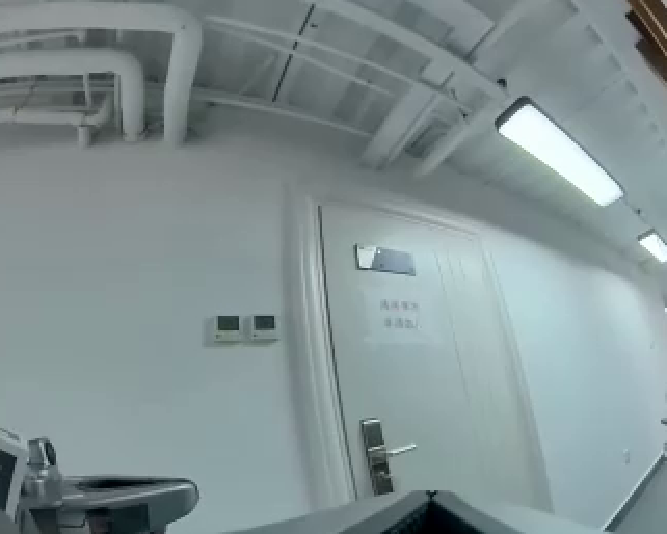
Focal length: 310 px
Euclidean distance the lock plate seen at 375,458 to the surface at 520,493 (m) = 0.7
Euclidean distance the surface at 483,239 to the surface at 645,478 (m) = 2.3
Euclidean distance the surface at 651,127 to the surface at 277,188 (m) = 2.1
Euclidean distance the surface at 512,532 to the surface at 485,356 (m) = 1.4
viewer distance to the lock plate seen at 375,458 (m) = 0.9
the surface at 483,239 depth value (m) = 1.6
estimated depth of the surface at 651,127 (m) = 1.3
